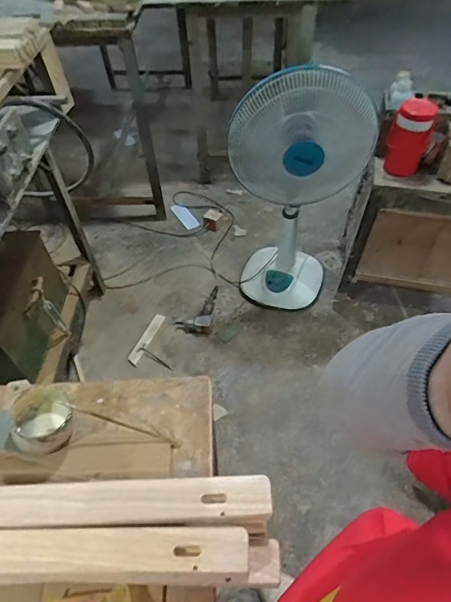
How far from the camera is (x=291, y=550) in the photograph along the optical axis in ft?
4.031

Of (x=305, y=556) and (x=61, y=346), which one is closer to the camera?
(x=305, y=556)

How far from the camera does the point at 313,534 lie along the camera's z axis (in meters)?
1.260

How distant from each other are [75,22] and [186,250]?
103.7cm

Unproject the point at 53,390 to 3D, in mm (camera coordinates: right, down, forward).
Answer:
(-249, 129, 603)

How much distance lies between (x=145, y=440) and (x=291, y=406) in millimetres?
991

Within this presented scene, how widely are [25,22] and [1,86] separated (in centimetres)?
21.4

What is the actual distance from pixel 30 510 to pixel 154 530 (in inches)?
5.63

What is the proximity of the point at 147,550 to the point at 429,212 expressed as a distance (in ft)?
4.599

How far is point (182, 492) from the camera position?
47.2 centimetres

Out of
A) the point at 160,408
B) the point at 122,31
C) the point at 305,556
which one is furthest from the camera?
the point at 122,31

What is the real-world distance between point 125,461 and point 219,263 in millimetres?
1461

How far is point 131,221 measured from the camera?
7.420 feet

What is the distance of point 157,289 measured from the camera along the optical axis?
192.3cm

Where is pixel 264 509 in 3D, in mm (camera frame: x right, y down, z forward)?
(43, 229, 458)

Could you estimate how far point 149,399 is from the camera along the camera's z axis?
2.138 feet

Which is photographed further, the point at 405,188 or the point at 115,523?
the point at 405,188

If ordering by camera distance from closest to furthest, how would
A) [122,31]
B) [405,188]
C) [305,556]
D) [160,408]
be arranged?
[160,408] < [305,556] < [405,188] < [122,31]

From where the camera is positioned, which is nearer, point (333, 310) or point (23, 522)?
point (23, 522)

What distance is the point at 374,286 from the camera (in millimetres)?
1842

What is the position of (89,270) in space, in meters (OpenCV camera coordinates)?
(-0.576, -0.129, 1.771)

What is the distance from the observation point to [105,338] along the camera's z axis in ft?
5.874

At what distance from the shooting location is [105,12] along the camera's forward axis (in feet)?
5.425
